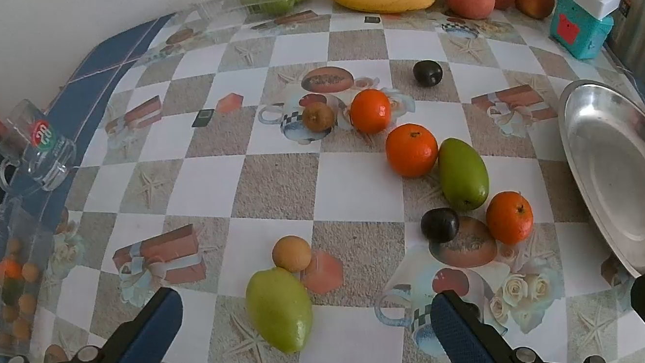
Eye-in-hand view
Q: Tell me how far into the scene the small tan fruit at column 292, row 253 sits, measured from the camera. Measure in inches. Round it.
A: 8 in.
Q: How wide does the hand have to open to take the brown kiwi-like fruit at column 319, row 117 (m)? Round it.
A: 0.03 m.
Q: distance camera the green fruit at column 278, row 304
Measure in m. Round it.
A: 0.16 m.
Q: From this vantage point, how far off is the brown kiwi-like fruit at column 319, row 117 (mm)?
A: 241 mm.
